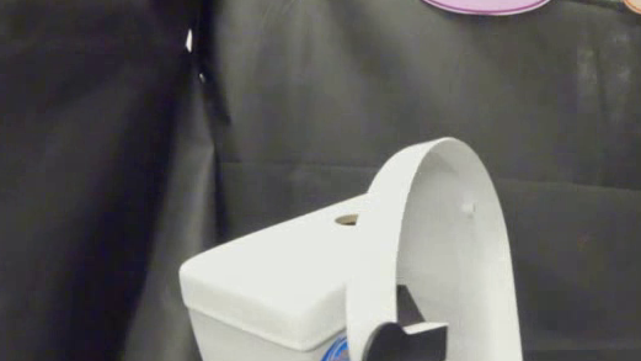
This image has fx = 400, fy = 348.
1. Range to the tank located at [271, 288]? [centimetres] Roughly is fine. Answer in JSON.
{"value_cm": 23}
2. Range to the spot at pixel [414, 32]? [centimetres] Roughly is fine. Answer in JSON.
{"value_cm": 63}
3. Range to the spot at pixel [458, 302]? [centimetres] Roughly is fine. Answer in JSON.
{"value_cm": 42}
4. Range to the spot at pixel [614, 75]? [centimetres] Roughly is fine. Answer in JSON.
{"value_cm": 53}
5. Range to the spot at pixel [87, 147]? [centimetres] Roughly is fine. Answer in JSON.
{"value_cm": 44}
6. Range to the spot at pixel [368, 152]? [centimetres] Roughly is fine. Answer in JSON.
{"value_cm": 67}
